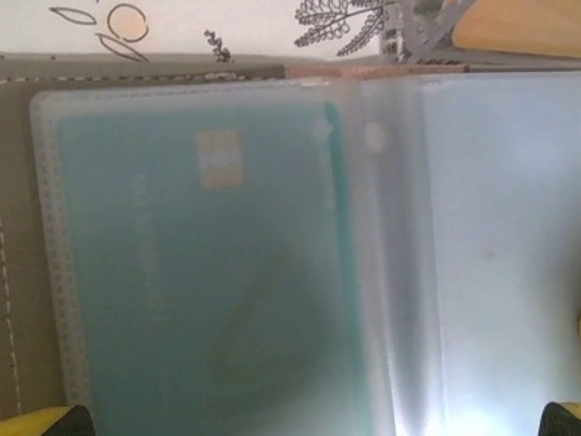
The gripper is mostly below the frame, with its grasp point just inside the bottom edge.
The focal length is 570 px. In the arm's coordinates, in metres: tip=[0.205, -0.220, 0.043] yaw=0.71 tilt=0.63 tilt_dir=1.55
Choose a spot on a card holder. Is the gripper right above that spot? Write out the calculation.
Card holder: at (9, 238)
Where the gripper would land: (271, 399)
Gap right in the picture ~ -0.045 m
Gap up in the picture ~ 0.032 m
Picture right, in the arm's axes = (cos(yaw), sin(yaw)) = (cos(0.71), sin(0.71)) = (0.758, 0.652)
Picture up, in the arm's axes = (-sin(yaw), cos(yaw)) = (-0.652, 0.758)
Move = gap right * picture right + gap up * picture up = -0.045 * (0.758, 0.652) + 0.032 * (-0.652, 0.758) = (-0.055, -0.005) m
New position = tip + move = (0.205, -0.220) + (-0.055, -0.005) = (0.150, -0.225) m
Length of the move = sqrt((-0.055)**2 + (-0.005)**2) = 0.055 m
Lined up (within 0.02 m)? 0.055 >= 0.02, so no
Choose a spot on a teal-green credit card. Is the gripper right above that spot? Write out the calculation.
Teal-green credit card: at (200, 355)
Where the gripper would land: (271, 399)
Gap right in the picture ~ -0.013 m
Gap up in the picture ~ 0.009 m
Picture right, in the arm's axes = (cos(yaw), sin(yaw)) = (cos(0.71), sin(0.71)) = (0.758, 0.652)
Picture up, in the arm's axes = (-sin(yaw), cos(yaw)) = (-0.652, 0.758)
Move = gap right * picture right + gap up * picture up = -0.013 * (0.758, 0.652) + 0.009 * (-0.652, 0.758) = (-0.016, -0.002) m
New position = tip + move = (0.205, -0.220) + (-0.016, -0.002) = (0.189, -0.222) m
Length of the move = sqrt((-0.016)**2 + (-0.002)**2) = 0.016 m
Lined up (within 0.02 m)? 0.016 < 0.02, so yes
